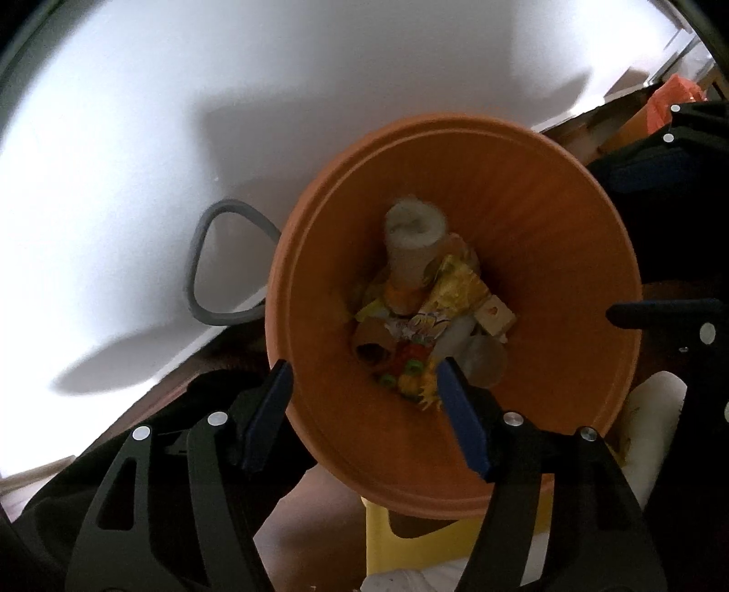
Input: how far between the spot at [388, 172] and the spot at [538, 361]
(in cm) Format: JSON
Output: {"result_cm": 22.4}
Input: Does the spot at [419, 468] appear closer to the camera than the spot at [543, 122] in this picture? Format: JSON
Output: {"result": true}
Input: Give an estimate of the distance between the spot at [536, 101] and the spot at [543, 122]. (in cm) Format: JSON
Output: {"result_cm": 8.1}
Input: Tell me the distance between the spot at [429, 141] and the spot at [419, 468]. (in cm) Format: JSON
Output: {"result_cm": 21.1}
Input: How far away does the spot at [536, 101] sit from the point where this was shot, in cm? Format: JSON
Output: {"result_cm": 21.0}
